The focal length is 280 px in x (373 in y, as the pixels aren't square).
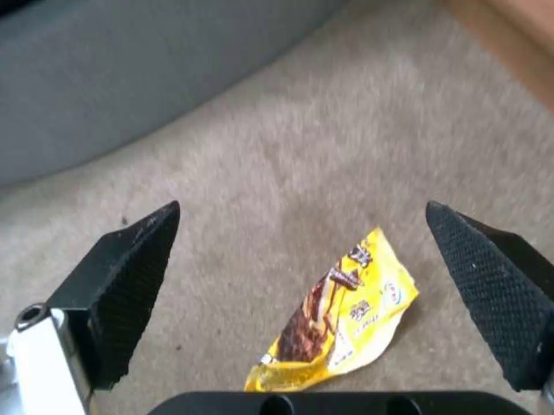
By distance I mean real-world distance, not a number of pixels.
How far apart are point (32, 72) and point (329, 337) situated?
0.43 meters

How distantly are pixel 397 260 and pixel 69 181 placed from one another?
504mm

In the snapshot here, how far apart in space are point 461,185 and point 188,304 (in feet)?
1.15

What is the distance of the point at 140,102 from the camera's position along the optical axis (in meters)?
0.42

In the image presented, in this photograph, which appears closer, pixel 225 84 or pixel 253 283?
pixel 253 283

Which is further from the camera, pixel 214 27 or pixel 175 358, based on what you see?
pixel 214 27

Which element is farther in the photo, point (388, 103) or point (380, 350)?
point (388, 103)

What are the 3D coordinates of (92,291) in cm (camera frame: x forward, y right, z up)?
(7.2, -4.8, -1.7)

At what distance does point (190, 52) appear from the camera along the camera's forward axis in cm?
40.5

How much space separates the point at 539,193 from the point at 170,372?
0.45 metres

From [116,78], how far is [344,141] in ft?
1.05

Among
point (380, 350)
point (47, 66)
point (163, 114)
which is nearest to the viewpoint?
point (380, 350)

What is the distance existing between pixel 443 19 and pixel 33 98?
0.60 m

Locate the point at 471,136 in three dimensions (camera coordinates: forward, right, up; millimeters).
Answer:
(356, 249, 68)

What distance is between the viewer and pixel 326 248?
340mm

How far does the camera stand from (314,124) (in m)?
0.41

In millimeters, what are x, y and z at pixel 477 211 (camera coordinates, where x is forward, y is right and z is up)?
(320, 231, -4)

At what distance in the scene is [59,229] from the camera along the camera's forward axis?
1.394 ft

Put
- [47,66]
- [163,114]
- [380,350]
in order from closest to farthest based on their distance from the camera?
1. [380,350]
2. [47,66]
3. [163,114]

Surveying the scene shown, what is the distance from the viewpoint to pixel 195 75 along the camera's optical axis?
429mm

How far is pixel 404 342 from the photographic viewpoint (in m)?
0.29

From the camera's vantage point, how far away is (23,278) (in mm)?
404

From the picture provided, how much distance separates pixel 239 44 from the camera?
43.1 centimetres
